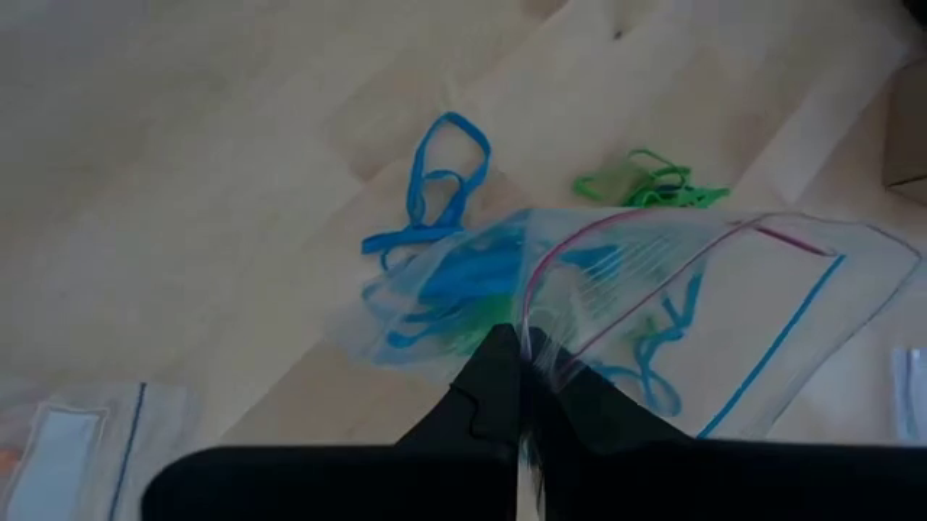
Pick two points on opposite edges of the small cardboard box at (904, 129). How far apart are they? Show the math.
True size ≈ 10.4 cm
Endpoints: (904, 68), (904, 196)
Size in pixels = 196 - 68 = 128 px
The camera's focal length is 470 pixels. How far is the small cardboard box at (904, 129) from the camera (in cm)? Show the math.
Distance = focal length * true size / size in pixels = 470 * 10.4 / 128 = 38.2 cm
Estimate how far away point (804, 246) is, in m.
0.339
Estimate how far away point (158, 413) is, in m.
0.218
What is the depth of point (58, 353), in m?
0.217
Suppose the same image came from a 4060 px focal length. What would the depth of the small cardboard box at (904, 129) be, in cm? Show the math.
Distance = focal length * true size / size in pixels = 4060 * 10.4 / 128 = 329.9 cm
